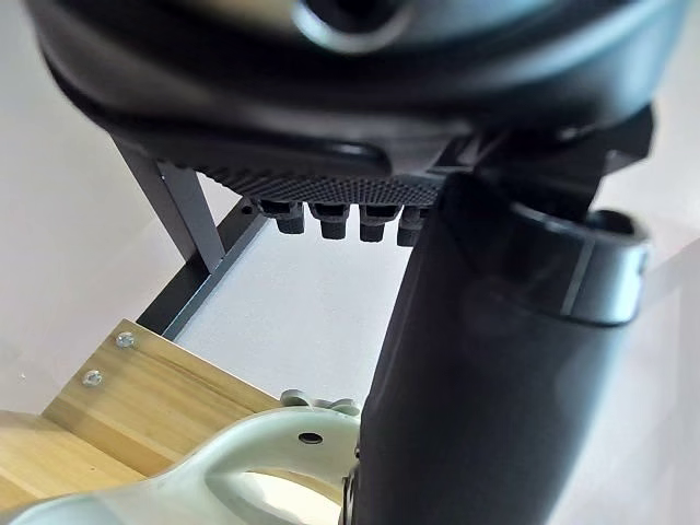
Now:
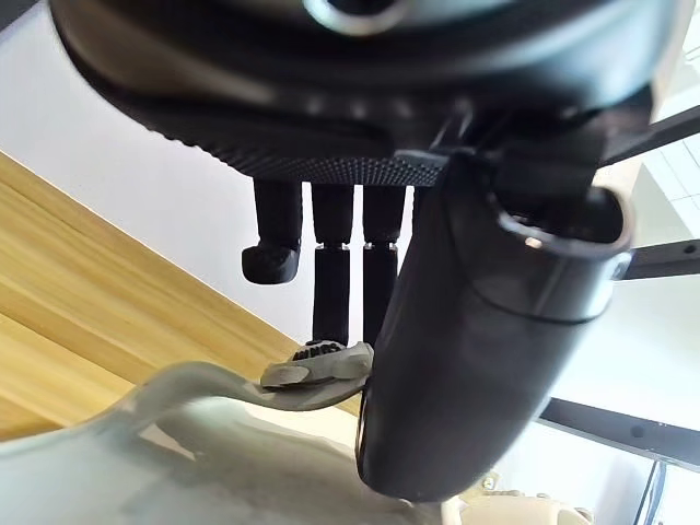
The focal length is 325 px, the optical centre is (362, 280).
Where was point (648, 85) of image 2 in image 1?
on the gripper
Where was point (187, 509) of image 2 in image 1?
out of view
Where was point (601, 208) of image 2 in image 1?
on the gripper
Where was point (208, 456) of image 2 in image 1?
out of view
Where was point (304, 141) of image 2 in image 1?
on the gripper
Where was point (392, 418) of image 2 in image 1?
on the gripper
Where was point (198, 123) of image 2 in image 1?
on the gripper
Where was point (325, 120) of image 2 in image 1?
on the gripper
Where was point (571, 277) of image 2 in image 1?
on the gripper
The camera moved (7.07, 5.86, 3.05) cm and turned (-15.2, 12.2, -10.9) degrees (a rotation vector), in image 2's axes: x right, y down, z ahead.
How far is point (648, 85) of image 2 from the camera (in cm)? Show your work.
Match in image 1: it moves with the camera, so can't triangulate
Depth ≈ 3.9 cm
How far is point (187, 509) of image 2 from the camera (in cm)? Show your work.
Match in image 1: out of view, so can't triangulate
Depth ≈ 11.5 cm
